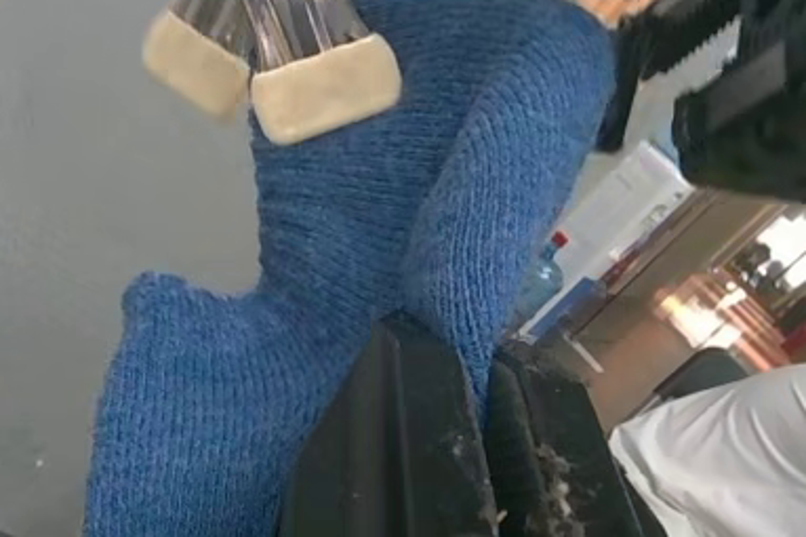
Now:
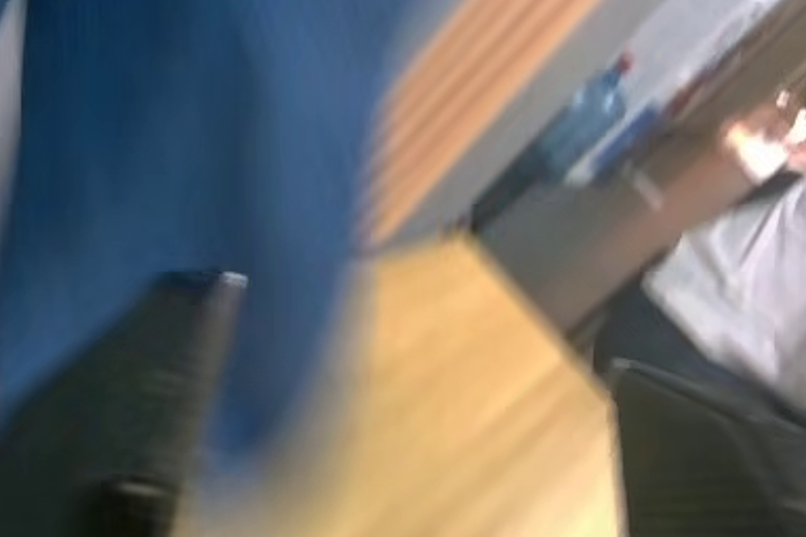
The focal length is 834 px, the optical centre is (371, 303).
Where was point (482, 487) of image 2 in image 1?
out of view
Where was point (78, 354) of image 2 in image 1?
on the gripper
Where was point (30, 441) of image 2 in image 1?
on the gripper
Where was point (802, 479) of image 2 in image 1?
on the gripper
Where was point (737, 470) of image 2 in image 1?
on the gripper
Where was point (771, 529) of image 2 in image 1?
on the gripper
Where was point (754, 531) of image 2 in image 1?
on the gripper
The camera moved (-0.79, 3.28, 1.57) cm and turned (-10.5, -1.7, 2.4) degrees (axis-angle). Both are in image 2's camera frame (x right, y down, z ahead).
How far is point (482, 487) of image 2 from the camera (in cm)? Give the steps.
In image 1: out of view, so can't triangulate
Depth ~ 33.5 cm
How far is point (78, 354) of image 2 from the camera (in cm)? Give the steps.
In image 1: it moves with the camera, so can't triangulate
Depth ~ 7.3 cm
